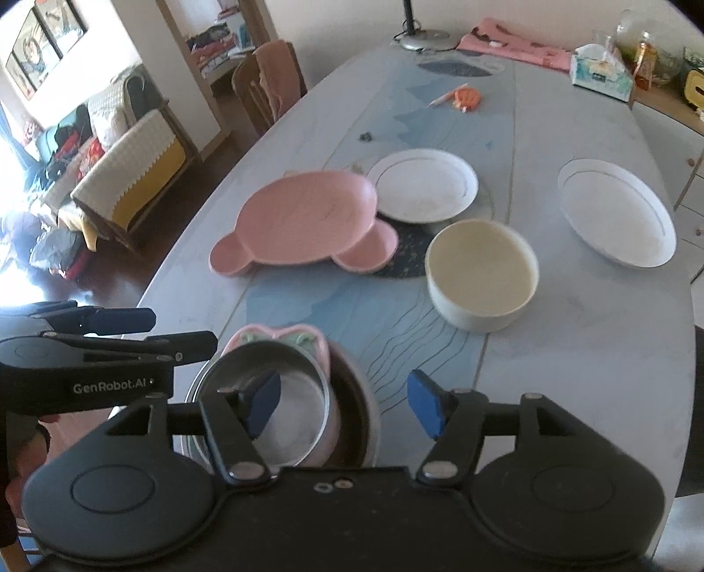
camera depth of pixel <576, 392>: 26.8 cm
closer to viewer the steel bowl @ <286, 423> vs pixel <570, 441>: pixel <570, 441>
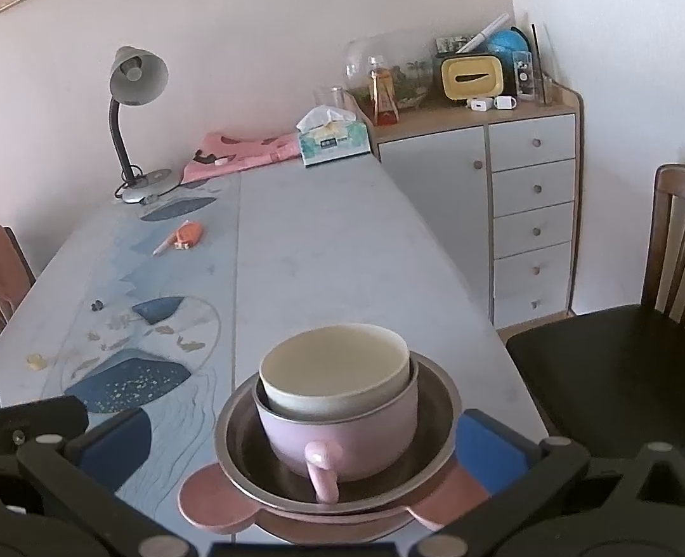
camera depth of the table @ <328, 251>: 75.3 cm
closer to viewer pixel <149, 31> vs the pink handled cup @ <341, 435>: the pink handled cup @ <341, 435>
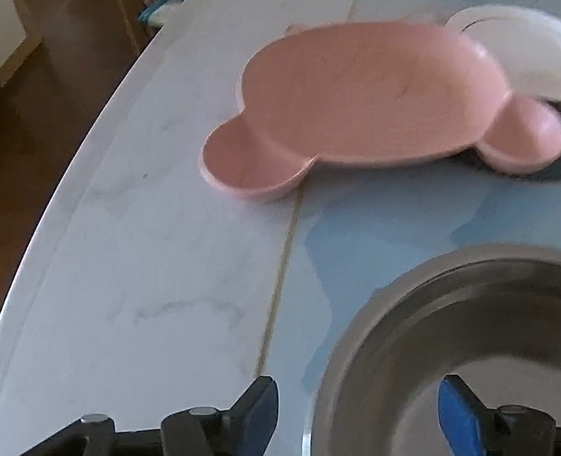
camera depth of the oval table @ <153, 252>: 32.1 cm
closer to viewer pixel <38, 188> vs the pink bear-shaped plate @ <371, 100>: the pink bear-shaped plate @ <371, 100>
